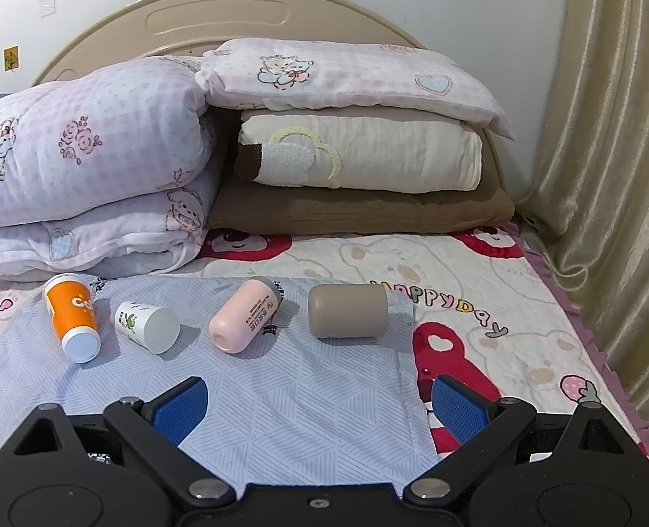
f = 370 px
The camera depth at the spot at pixel (126,337) is 508 millimetres.
From the lens, the spot at pixel (71,91) is about 524 millimetres away.
The spot at pixel (484,361) lies at a distance from the spot at pixel (126,337) of about 557 millimetres.
From the viewpoint of this photo, the spot at pixel (520,276) is 706 millimetres away.
